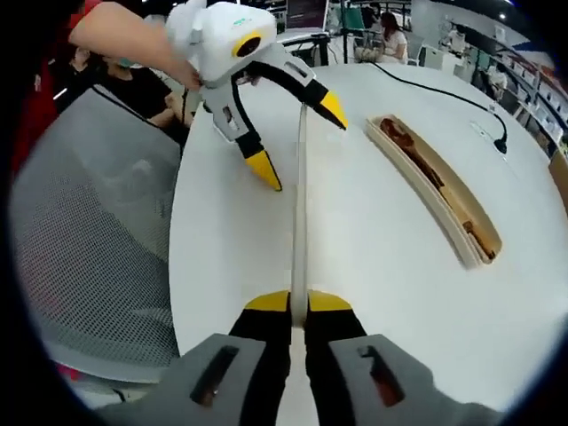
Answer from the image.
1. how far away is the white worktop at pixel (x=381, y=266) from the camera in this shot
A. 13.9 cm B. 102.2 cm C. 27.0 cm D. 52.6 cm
A
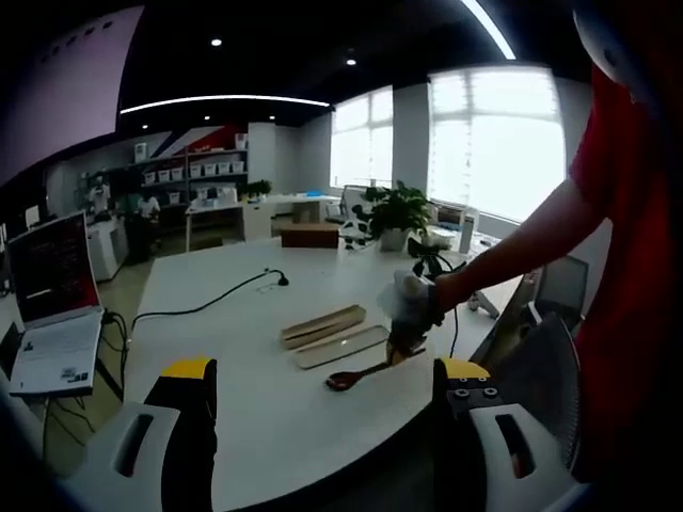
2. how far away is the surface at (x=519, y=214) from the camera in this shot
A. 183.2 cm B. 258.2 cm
A
